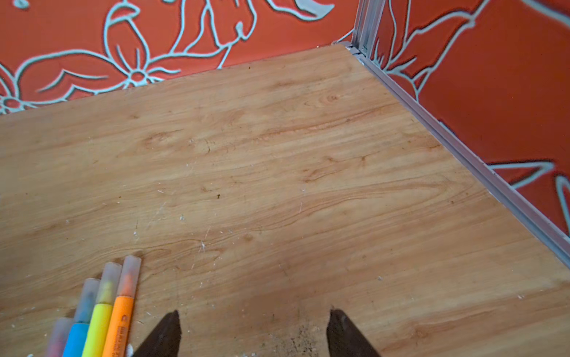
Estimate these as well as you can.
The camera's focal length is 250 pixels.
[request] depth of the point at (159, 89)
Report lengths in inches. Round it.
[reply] Close to 16 in.
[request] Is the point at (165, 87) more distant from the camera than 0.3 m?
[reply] Yep.
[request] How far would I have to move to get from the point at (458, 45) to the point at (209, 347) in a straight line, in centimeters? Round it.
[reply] It comes to 47 cm.
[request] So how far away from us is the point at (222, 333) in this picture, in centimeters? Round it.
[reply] Close to 20 cm.
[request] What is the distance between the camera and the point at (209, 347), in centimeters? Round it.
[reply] The depth is 19 cm.
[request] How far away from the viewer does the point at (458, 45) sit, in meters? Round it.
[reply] Approximately 0.38 m.
